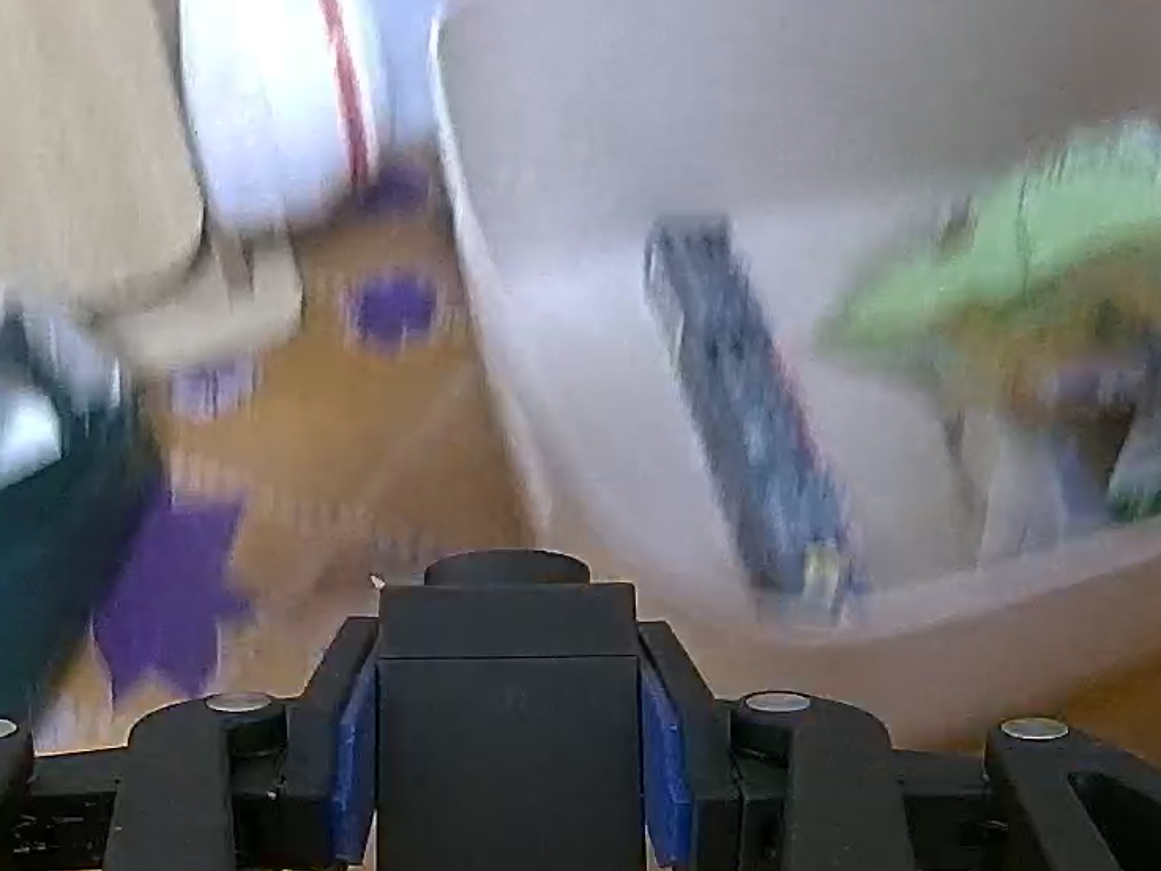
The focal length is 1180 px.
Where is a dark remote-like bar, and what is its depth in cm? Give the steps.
Location: (743, 411)
Edges: (694, 436), (798, 401)
Size in pixels = sqrt((798 - 694)**2 + (436 - 401)**2) = 110 px
Real size ~ 3.2 cm
Depth = focal length * real size / size in pixels = 1180 * 3.2 / 110 = 34.3 cm
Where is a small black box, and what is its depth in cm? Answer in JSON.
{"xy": [508, 756], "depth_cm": 12.0}
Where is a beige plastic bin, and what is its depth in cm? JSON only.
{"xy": [1063, 598], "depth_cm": 19.6}
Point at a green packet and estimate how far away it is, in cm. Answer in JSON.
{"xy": [1063, 251], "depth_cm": 25.9}
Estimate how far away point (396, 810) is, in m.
0.12
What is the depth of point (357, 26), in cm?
31.2
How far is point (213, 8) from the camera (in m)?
0.30
